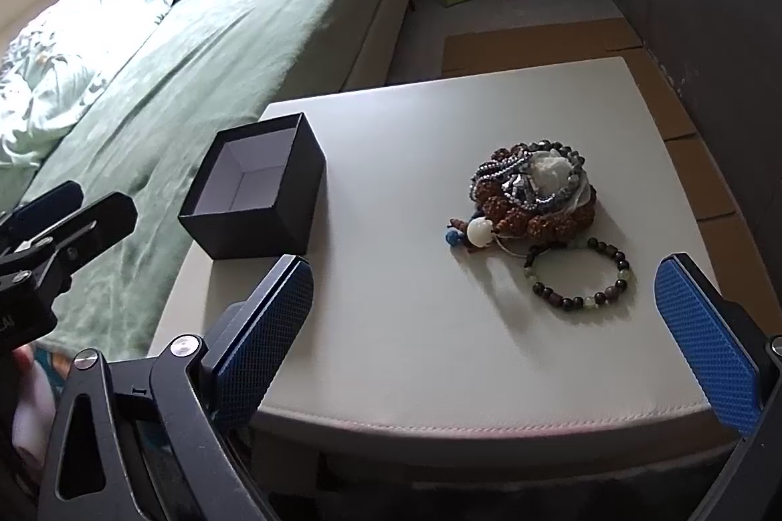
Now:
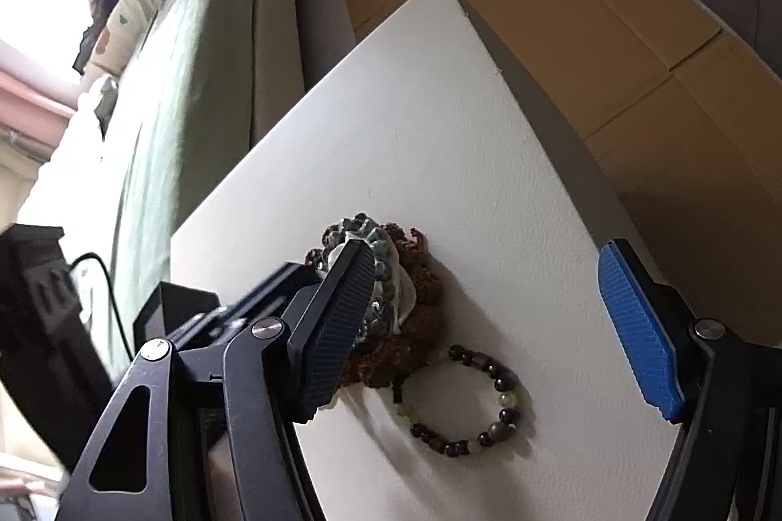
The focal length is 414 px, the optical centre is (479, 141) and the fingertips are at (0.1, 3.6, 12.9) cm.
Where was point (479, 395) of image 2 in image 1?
[602, 272]
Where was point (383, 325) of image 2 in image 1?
[562, 202]
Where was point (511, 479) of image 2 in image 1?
[607, 333]
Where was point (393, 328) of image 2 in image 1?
[571, 207]
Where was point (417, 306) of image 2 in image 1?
[590, 201]
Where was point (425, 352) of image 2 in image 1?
[577, 232]
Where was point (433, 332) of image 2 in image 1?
[588, 222]
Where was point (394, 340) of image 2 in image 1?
[566, 215]
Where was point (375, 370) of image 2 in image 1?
[542, 229]
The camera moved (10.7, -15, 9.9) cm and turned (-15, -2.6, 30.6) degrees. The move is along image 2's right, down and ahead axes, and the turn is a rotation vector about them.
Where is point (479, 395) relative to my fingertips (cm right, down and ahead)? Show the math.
Match in image 1: (602, 272)
Lens distortion: too large to triangulate
Depth by eye ≈ 16.3 cm
Right of the camera ≈ 0.0 cm
Down from the camera ≈ 11.5 cm
Offset = (right, down, depth) − fingertips = (0.0, 11.5, 16.3) − (0.1, 3.6, 12.9) = (-0.1, 7.9, 3.4) cm
Between the fingers? no
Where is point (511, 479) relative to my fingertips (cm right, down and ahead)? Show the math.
Match in image 1: (607, 333)
Lens distortion: too large to triangulate
Depth by eye ≈ 13.7 cm
Right of the camera ≈ 1.4 cm
Down from the camera ≈ 14.9 cm
Offset = (right, down, depth) − fingertips = (1.4, 14.9, 13.7) − (0.1, 3.6, 12.9) = (1.3, 11.3, 0.8) cm
Between the fingers? no
